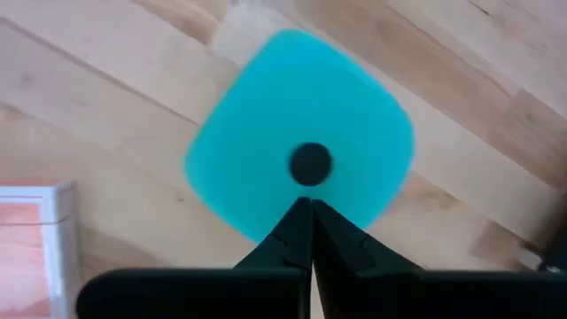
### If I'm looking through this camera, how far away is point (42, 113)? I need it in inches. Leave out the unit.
6.7

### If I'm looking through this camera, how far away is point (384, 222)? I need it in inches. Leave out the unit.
8.2

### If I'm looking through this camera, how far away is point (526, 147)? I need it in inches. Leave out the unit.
8.2

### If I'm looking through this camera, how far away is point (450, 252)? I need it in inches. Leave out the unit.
8.6

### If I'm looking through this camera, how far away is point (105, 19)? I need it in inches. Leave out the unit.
6.5

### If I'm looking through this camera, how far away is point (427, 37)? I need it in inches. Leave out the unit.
7.3

